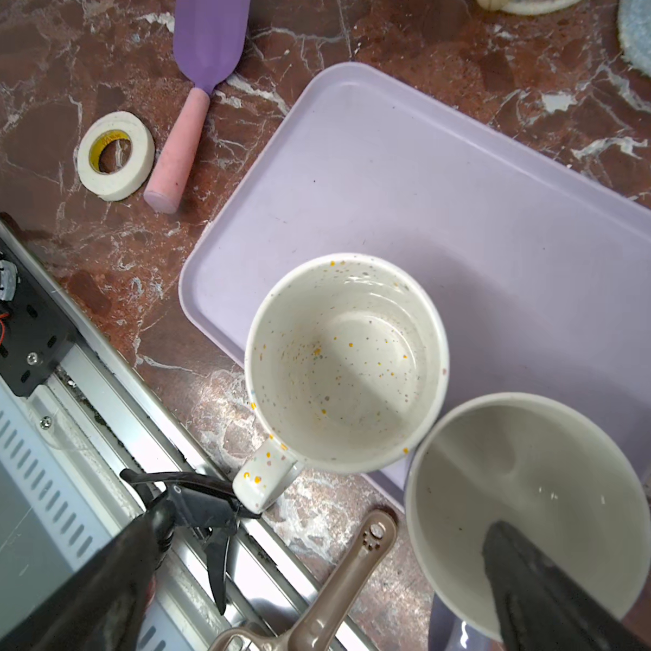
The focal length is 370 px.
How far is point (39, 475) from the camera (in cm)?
29.7
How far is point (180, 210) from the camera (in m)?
0.308
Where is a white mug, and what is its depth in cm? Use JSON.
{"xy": [347, 360], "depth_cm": 24.6}
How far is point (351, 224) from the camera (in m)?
0.269
